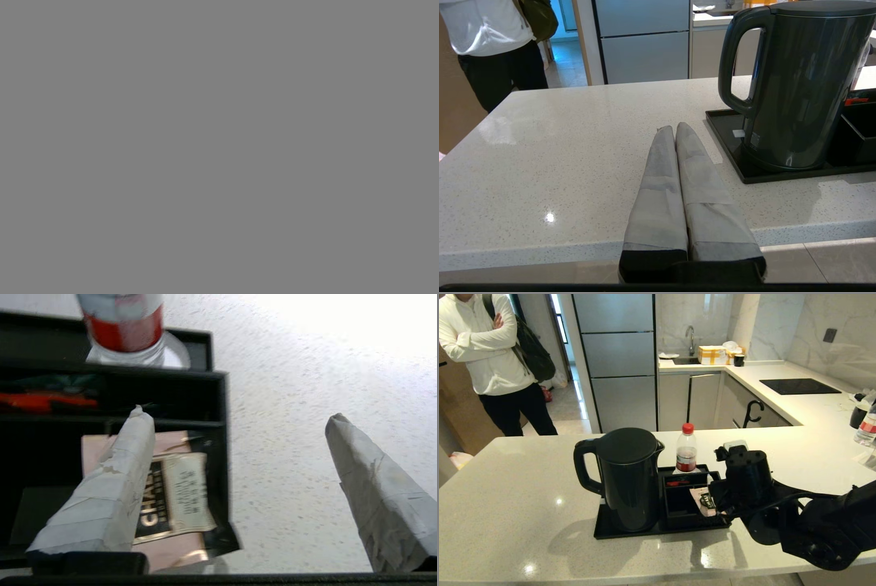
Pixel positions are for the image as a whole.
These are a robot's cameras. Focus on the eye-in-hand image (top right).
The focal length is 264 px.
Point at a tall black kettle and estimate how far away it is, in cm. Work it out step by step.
Pixel: (799, 80)
Endpoints: (721, 55), (847, 94)
Apparent size = sqrt((847 - 721)**2 + (94 - 55)**2) = 132 px
Actual size ~ 18.6 cm
Depth = focal length * actual size / apparent size = 264 * 18.6 / 132 = 37.2 cm
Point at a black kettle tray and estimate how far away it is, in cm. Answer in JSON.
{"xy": [726, 142], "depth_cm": 52.0}
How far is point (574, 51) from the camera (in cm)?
542.7
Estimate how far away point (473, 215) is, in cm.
40.0
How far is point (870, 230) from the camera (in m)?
0.366
